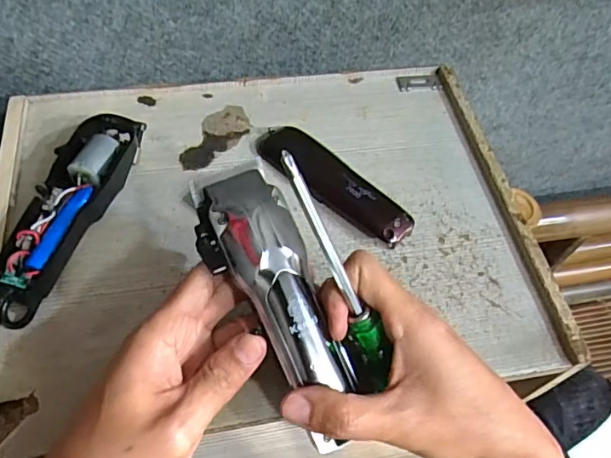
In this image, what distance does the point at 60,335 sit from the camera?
34.6 cm

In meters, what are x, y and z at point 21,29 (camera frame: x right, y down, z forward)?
(-0.239, -0.168, 0.435)

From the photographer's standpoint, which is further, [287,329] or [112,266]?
[112,266]

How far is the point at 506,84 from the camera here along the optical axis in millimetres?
607

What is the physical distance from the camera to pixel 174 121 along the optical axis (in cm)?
45.1

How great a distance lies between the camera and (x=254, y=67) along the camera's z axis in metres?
0.515

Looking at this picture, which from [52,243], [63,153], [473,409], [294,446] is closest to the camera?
[473,409]

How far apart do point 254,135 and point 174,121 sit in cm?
7.2

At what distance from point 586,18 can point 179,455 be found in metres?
0.574

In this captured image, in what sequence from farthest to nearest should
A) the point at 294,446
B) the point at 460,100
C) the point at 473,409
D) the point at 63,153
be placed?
1. the point at 294,446
2. the point at 460,100
3. the point at 63,153
4. the point at 473,409

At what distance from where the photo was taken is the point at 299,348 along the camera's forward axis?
28.7 cm

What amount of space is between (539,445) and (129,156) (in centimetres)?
33.5

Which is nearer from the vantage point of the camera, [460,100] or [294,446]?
[460,100]

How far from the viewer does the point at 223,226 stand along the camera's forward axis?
287mm

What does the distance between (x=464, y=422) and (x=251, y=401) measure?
13.1cm

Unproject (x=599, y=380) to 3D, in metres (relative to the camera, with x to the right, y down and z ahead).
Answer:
(0.448, 0.230, 0.788)

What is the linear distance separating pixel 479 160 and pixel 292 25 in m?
0.213

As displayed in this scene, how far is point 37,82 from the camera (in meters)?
0.479

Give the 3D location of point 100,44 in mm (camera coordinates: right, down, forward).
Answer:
(-183, -164, 462)

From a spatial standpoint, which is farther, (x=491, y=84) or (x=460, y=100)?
(x=491, y=84)

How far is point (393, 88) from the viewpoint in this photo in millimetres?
490

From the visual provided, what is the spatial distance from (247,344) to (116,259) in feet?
0.482

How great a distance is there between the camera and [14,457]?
306mm
